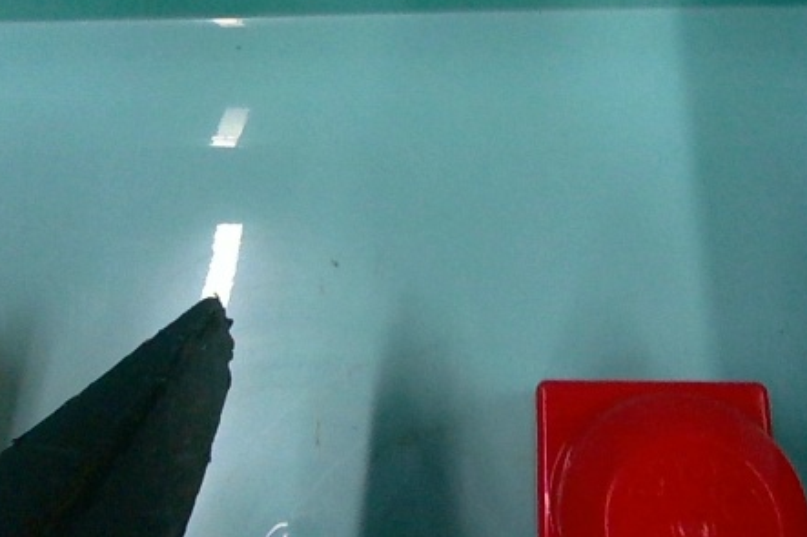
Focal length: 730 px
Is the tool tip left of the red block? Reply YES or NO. YES
